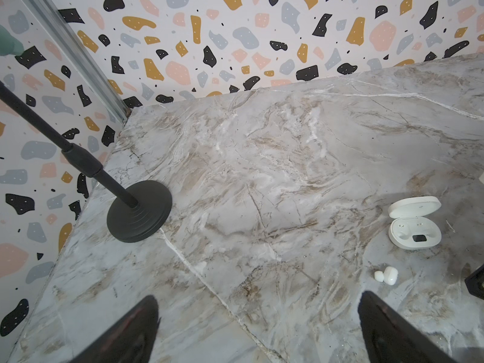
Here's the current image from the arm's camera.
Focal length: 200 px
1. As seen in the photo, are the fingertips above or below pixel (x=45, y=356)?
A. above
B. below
A.
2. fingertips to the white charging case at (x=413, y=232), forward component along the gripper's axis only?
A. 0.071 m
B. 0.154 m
B.
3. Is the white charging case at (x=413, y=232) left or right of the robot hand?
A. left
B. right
B.
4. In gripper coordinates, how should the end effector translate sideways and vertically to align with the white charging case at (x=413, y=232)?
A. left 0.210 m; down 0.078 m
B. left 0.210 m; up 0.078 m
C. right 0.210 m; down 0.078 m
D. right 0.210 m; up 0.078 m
C.
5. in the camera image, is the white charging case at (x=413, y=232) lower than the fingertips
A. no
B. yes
A.
